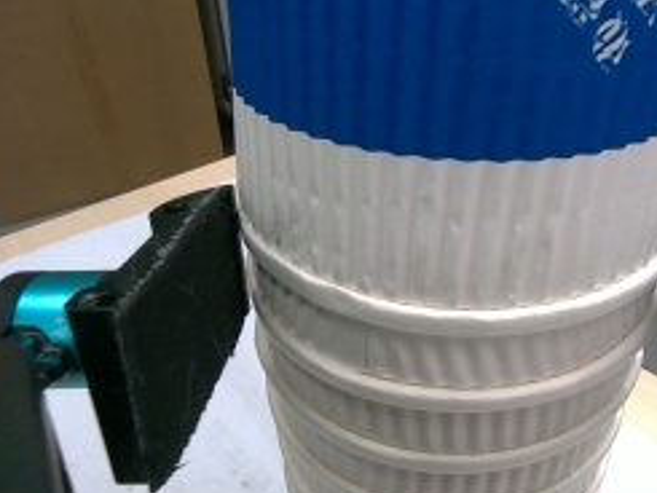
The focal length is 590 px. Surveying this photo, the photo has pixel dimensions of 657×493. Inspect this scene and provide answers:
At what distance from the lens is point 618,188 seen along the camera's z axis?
6.2cm

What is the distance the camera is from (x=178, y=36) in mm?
1943

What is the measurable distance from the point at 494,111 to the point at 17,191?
2.12 metres

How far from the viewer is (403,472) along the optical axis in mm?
83

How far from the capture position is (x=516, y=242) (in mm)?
63

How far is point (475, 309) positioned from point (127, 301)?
42 mm

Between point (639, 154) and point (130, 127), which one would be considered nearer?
point (639, 154)

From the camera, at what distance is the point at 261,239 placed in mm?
81

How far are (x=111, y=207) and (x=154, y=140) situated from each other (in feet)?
4.68

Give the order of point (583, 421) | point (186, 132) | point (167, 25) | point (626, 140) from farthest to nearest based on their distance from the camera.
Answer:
point (186, 132) → point (167, 25) → point (583, 421) → point (626, 140)

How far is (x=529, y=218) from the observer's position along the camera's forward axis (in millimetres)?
62

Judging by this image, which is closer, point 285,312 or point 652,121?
point 652,121

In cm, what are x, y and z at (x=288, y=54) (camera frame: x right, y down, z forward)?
(-0.4, -2.1, 6.5)

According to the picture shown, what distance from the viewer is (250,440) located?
0.40 meters

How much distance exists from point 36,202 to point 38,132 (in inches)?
9.09

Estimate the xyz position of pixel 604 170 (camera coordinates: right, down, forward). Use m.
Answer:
(0.030, -0.008, 0.060)

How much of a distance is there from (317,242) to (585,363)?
1.53 inches

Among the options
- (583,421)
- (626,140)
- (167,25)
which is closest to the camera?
(626,140)

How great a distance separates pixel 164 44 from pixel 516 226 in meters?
2.04

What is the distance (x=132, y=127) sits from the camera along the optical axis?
1996mm

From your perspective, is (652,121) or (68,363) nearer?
(652,121)

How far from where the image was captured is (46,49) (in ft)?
5.84

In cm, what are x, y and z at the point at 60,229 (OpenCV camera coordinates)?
(-28.0, -1.8, 66.6)
